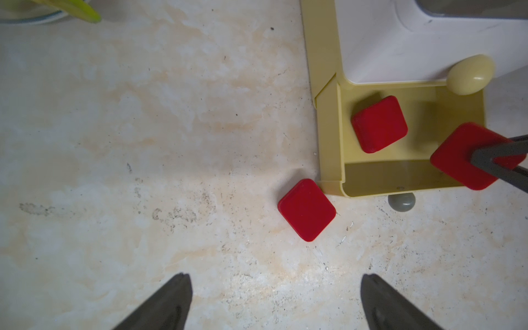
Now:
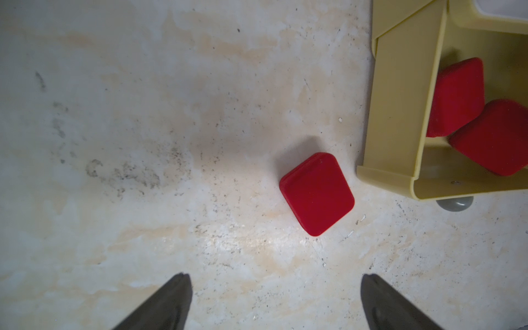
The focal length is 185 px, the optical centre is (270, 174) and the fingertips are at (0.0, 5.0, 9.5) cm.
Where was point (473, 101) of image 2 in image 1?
[397, 125]
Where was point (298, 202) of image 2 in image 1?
[291, 217]
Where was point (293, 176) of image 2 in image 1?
[285, 198]
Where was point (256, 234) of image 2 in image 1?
[267, 247]
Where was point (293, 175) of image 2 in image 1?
[285, 198]
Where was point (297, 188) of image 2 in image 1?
[288, 206]
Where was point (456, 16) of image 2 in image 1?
[343, 85]
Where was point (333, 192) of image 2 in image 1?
[316, 205]
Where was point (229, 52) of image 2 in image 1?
[232, 128]
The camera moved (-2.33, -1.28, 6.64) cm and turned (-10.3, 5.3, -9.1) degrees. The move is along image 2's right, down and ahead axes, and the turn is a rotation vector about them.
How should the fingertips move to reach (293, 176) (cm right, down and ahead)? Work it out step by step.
Match in image 1: (285, 198)
Lens distortion: small
Without the rotation = (285, 198) rotated by (10.3, -5.3, 9.1) degrees = (267, 165)
Parallax in x = 267 − 293 = -26 px
Pixels from centre = 267 − 270 = -3 px
Depth = (focal length × move right − pixels from centre × move ahead) ÷ parallax = (185 × (-2.33) − (-3) × 6.64) ÷ (-26) = (-431.05 − (-19.92)) ÷ (-26) = -411.13 ÷ (-26) = 15.8 cm
Right of the camera = (x − centre x) × depth ÷ focal length = (293 − 270) × 15.8 ÷ 185 = 2.0 cm
Down from the camera = (y − centre y) × depth ÷ focal length = (176 − 174) × 15.8 ÷ 185 = 0.2 cm
Offset = (right, down, depth) − fingertips = (2.0, 0.2, 15.8) − (0.0, 5.0, 9.5) = (2.0, -4.8, 6.3) cm
Between the fingers? no
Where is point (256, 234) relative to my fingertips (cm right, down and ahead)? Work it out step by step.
Match in image 1: (267, 247)
Lens distortion: small, but non-square pixels can throw off triangulation
Estimated depth ≈ 17.5 cm
Right of the camera ≈ -1.3 cm
Down from the camera ≈ 5.3 cm
Offset = (right, down, depth) − fingertips = (-1.3, 5.3, 17.5) − (0.0, 5.0, 9.5) = (-1.3, 0.3, 8.0) cm
Between the fingers? no
